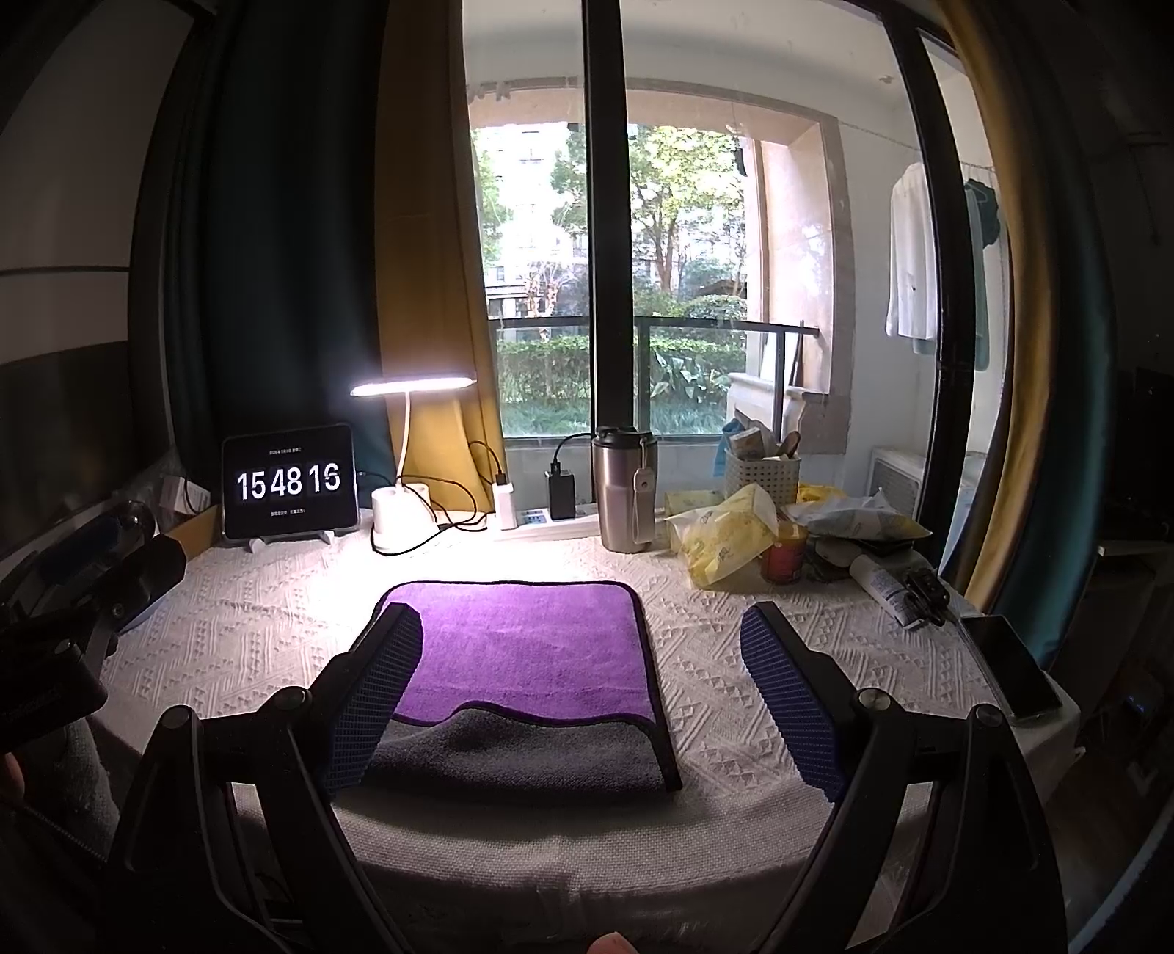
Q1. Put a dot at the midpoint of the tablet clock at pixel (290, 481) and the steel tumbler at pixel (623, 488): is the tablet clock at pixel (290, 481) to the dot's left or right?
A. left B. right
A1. A

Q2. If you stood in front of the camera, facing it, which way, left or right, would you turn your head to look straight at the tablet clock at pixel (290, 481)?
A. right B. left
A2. A

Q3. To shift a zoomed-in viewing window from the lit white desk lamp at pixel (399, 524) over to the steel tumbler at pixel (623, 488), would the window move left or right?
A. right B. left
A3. A

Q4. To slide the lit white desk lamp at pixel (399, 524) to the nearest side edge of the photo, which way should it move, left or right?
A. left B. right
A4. A

